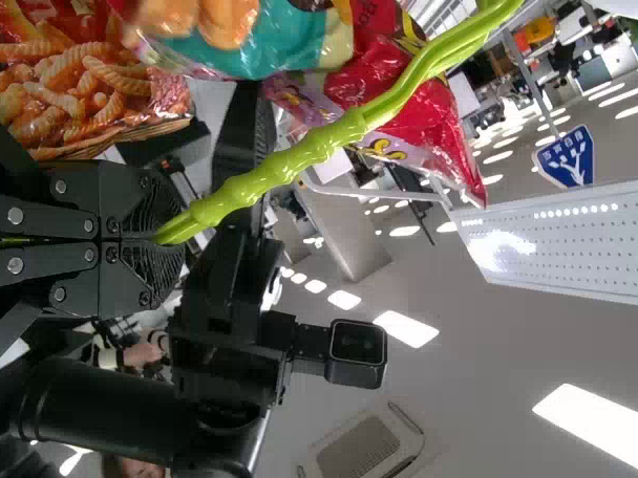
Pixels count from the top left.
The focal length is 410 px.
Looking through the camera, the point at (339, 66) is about 19 cm away.
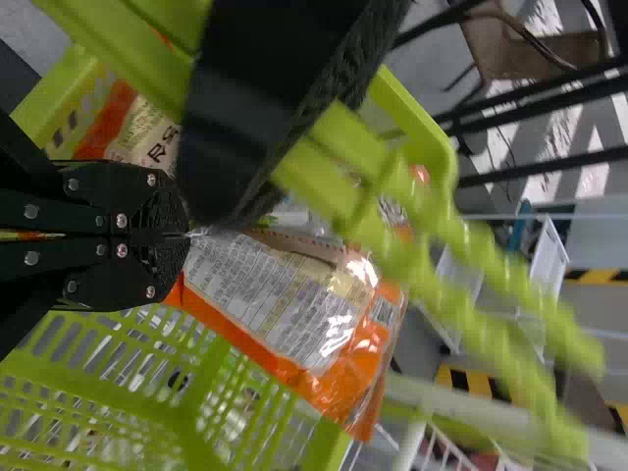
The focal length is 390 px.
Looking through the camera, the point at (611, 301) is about 162 cm away.
